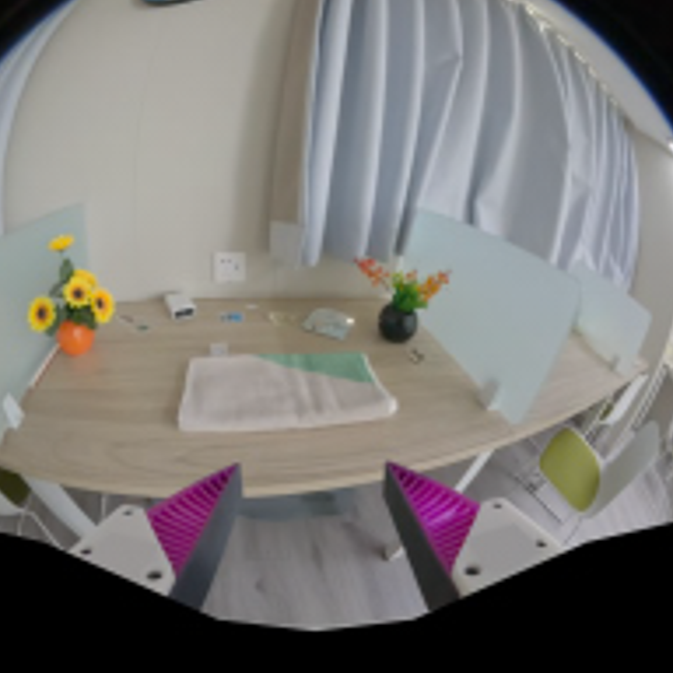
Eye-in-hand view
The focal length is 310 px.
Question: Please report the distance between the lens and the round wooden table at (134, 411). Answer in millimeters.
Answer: 428 mm

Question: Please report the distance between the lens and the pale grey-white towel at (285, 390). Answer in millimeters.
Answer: 522 mm

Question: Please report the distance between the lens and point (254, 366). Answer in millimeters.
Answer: 566 mm

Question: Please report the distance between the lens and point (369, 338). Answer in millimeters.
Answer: 776 mm

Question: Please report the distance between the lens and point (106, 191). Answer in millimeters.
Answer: 575 mm

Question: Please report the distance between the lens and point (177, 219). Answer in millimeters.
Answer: 697 mm

